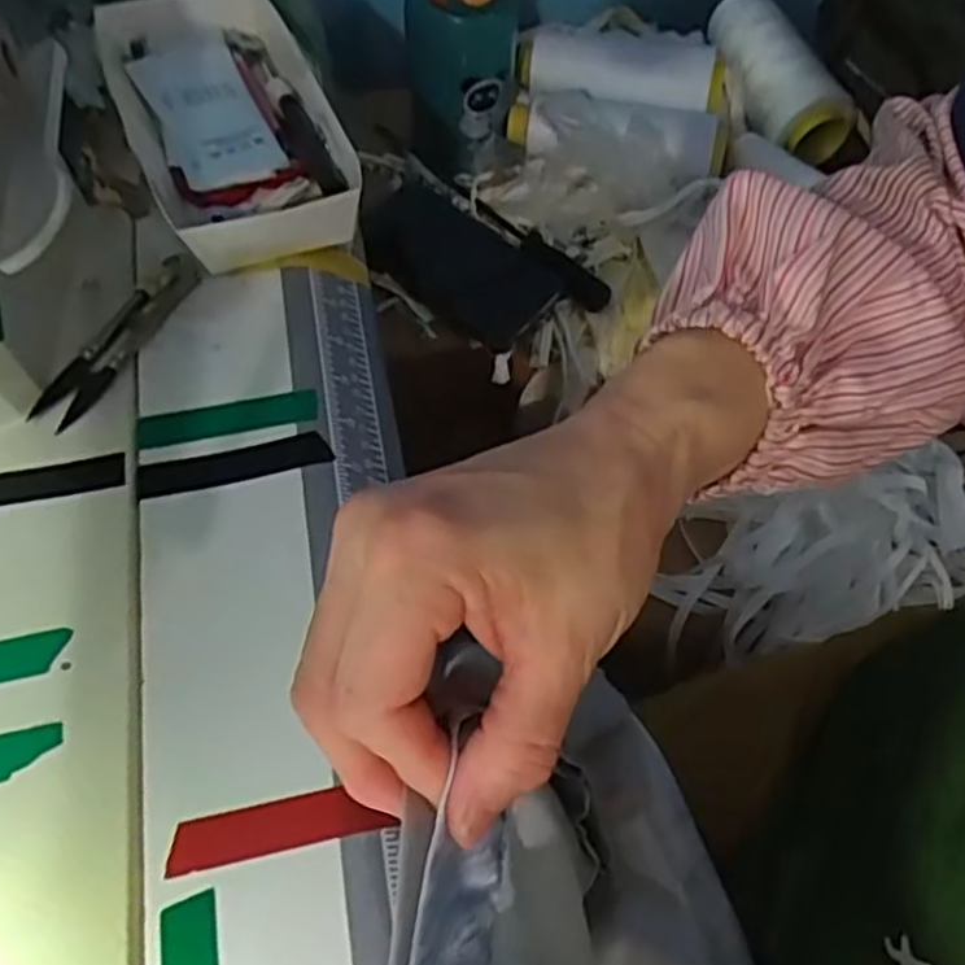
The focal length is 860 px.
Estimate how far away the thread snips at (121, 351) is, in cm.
39.3
